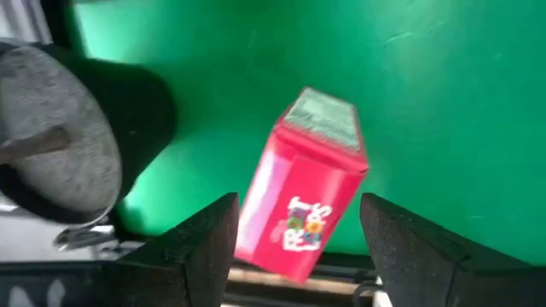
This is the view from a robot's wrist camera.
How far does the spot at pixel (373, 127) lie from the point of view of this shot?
8.7in
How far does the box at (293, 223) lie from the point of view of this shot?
4.6in
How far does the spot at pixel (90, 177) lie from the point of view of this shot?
7.4in
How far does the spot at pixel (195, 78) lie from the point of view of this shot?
9.3in
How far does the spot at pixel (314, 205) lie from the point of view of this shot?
4.4in
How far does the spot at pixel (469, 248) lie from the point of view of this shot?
2.5in
